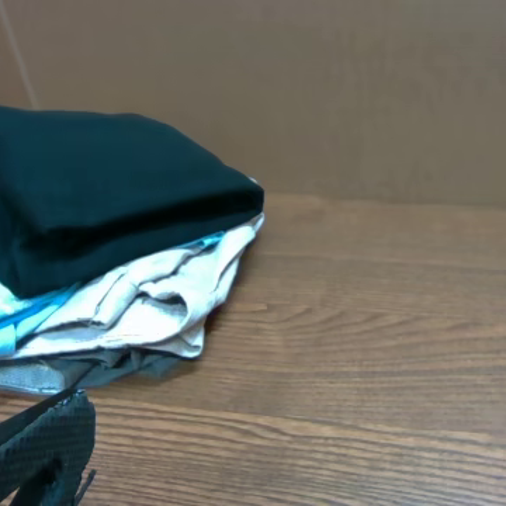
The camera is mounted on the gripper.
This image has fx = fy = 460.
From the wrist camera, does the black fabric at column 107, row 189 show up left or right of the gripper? left
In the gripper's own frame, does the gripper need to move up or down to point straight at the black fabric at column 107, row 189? down
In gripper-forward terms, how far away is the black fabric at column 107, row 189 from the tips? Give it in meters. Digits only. 0.250
